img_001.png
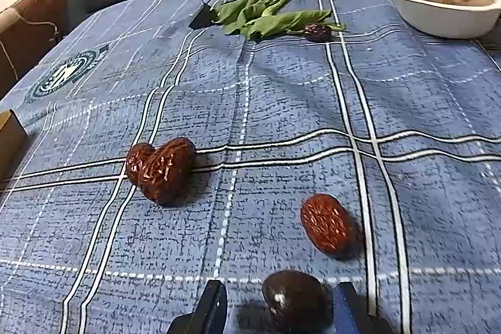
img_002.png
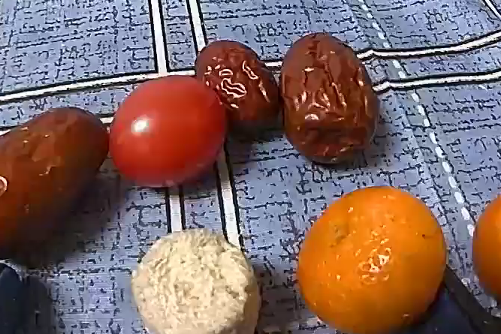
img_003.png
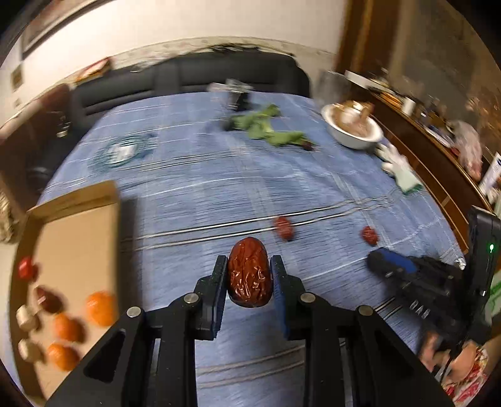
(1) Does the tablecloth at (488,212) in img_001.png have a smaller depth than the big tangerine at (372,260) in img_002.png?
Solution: no
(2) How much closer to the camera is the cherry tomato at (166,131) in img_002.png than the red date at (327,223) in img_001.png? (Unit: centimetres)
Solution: 2.1 cm
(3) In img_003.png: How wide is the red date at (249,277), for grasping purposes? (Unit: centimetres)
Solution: 2.5 cm
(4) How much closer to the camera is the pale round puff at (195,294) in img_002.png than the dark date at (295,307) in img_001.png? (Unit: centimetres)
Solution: 3.3 cm
